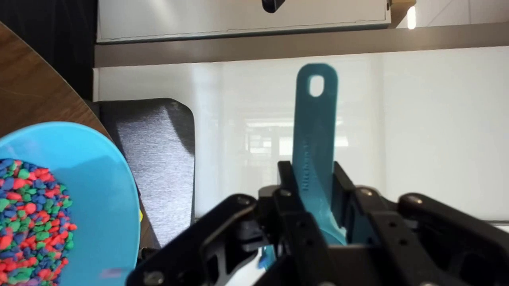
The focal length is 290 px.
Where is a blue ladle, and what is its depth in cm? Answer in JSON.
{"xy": [316, 115], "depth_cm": 15.8}
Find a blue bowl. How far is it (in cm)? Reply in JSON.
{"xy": [100, 190], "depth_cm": 25.2}
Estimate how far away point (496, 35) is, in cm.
117.2
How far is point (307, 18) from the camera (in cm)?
141.1
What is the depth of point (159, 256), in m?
0.091
